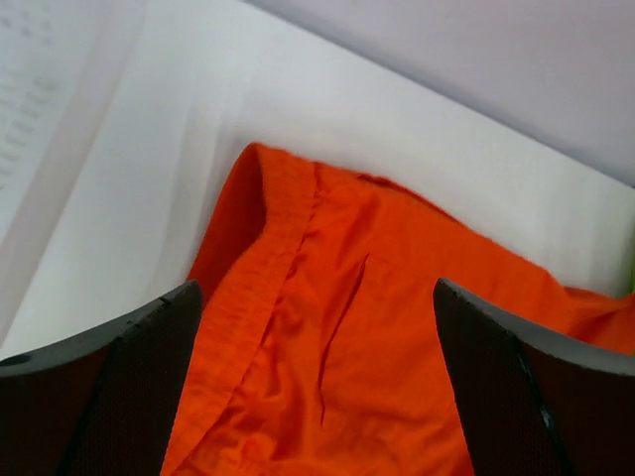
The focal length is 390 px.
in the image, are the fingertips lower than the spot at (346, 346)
no
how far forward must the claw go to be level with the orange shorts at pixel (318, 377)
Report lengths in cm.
2.3 cm
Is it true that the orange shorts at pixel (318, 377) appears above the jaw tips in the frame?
no
